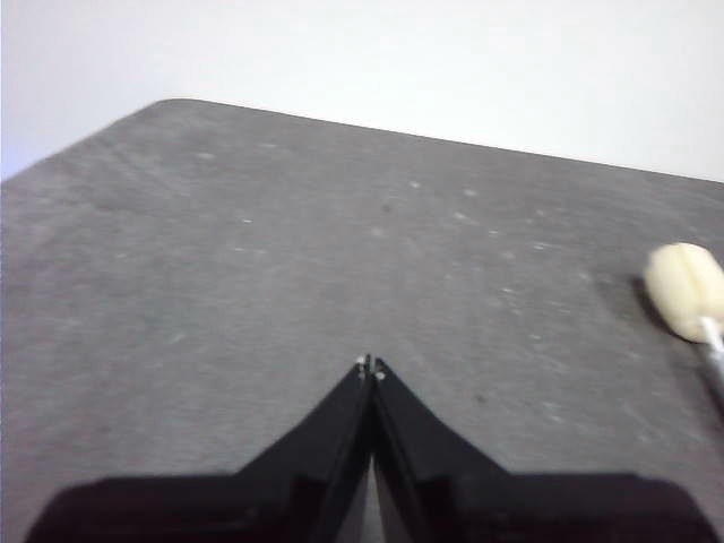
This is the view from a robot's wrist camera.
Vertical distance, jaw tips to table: 126 mm
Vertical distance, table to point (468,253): 0 mm
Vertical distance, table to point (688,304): 39 mm
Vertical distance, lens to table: 216 mm
